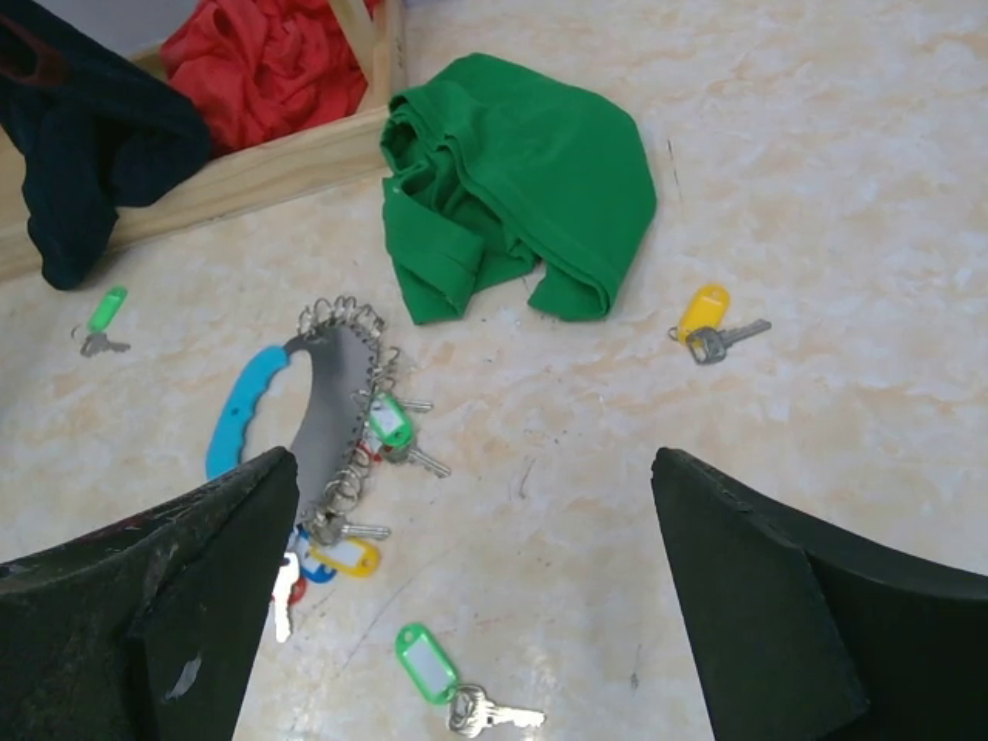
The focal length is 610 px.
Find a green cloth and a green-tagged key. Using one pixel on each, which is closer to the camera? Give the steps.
Green cloth: at (519, 169), depth ≈ 43.8 cm
Green-tagged key: at (420, 652), depth ≈ 34.6 cm
Comparison: 34.6 < 43.8
Closer to the camera: green-tagged key
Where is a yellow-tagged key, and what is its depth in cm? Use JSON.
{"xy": [707, 307], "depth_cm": 39.6}
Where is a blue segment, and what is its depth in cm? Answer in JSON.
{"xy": [227, 440], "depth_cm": 44.1}
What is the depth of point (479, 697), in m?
0.328
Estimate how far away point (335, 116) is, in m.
0.556
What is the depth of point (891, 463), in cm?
32.8
